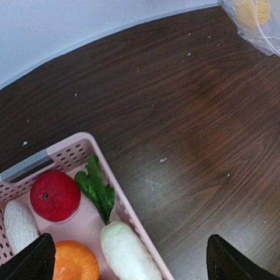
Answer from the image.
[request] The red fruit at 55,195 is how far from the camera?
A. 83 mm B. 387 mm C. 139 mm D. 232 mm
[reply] D. 232 mm
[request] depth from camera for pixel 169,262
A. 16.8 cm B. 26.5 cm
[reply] B. 26.5 cm
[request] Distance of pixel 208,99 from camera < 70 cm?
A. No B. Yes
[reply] B. Yes
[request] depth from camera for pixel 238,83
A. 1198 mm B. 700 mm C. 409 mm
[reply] C. 409 mm
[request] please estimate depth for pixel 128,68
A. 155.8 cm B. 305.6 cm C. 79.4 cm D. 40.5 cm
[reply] D. 40.5 cm
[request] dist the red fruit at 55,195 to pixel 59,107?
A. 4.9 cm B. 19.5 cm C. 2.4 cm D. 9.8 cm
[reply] B. 19.5 cm
